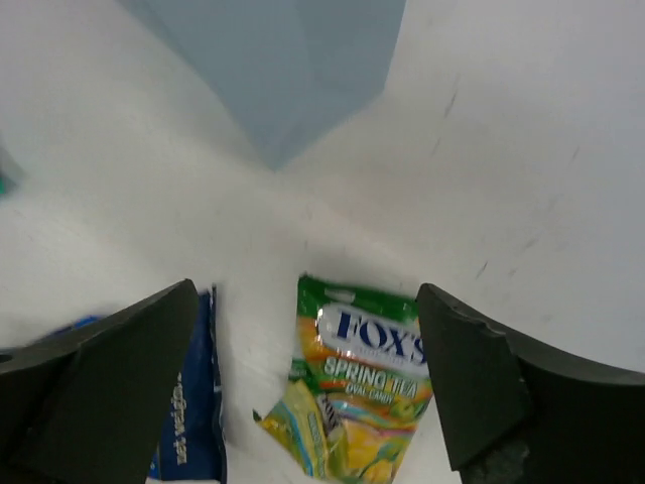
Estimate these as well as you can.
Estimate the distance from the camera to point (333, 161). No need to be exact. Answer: About 317 mm.
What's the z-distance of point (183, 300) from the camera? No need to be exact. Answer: About 135 mm.
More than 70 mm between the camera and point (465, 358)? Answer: Yep.
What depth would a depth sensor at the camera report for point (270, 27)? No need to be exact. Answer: About 277 mm.
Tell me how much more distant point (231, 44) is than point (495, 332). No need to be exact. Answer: About 187 mm.
